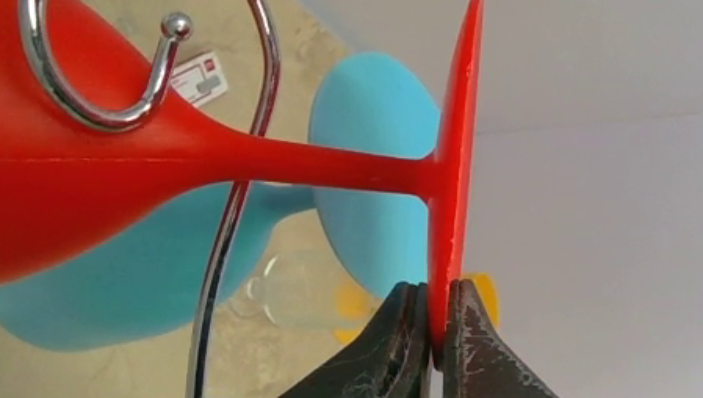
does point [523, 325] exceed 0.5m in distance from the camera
yes

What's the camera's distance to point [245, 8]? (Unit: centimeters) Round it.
Depth: 66cm.

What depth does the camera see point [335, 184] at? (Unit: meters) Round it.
Around 0.14m.

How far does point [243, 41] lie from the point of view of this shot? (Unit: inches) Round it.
It's 26in away.

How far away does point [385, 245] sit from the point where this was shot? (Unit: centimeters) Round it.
It's about 19cm away.

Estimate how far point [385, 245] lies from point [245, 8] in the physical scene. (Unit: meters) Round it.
About 0.52m, straight-line.

